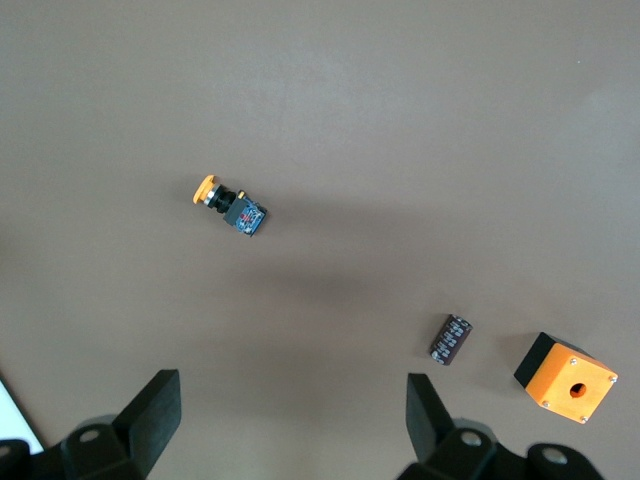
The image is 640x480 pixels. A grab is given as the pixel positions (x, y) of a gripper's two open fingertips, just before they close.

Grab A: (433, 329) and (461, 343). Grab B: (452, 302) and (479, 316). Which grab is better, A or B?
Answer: A

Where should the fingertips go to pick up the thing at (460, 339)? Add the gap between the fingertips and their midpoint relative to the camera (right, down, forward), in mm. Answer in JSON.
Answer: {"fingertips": [[432, 361], [463, 311]], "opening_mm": 80, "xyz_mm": [167, 127, 514]}

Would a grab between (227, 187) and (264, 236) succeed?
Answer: No

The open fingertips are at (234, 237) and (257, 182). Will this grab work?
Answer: Yes

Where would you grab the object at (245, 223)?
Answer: [[220, 222], [246, 182]]

